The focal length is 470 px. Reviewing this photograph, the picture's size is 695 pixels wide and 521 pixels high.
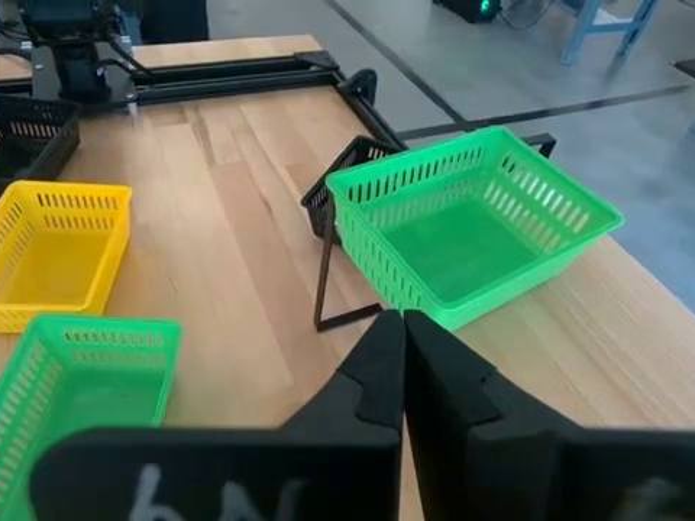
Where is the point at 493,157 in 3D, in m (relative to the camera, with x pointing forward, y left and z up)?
(0.349, -0.108, 0.077)

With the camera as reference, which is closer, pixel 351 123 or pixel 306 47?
pixel 351 123

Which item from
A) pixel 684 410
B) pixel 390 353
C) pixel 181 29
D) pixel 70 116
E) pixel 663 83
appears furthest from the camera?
pixel 663 83

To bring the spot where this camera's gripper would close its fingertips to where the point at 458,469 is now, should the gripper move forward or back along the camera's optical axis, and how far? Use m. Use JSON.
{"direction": "back", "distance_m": 0.046}

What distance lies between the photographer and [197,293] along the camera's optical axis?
18.22 inches

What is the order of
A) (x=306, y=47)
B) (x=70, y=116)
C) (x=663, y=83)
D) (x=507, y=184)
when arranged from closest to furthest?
(x=507, y=184), (x=70, y=116), (x=306, y=47), (x=663, y=83)

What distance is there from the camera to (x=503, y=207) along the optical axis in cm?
35.5

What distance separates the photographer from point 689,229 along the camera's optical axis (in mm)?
1729

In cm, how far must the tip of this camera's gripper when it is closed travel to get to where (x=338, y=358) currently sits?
32.8

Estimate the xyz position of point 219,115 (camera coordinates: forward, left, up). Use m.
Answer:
(0.683, 0.186, 0.212)

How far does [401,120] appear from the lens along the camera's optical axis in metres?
2.122

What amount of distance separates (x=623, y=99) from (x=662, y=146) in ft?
1.372

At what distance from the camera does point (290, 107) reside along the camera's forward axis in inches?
28.35

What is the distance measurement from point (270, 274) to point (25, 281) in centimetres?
23.1

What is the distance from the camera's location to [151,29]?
2108 mm

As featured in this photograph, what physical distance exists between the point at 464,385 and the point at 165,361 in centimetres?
36.6

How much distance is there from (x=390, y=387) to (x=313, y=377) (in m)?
0.355

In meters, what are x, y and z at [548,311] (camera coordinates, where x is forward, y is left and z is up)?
(0.500, -0.214, -0.055)

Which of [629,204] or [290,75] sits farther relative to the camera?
[629,204]

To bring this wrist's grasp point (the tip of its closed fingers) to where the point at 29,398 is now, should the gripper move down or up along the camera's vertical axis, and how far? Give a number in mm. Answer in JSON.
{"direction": "down", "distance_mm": 82}

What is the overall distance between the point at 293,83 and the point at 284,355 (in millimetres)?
505

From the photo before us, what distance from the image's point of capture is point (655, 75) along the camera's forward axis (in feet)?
8.648

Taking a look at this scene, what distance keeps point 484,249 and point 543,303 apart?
21.2cm

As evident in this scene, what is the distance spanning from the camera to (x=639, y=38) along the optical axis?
2928 mm

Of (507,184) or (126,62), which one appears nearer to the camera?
(507,184)

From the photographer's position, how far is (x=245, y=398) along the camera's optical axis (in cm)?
39.2

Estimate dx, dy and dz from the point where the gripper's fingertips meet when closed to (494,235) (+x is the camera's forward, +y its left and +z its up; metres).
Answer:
(0.239, -0.098, 0.037)
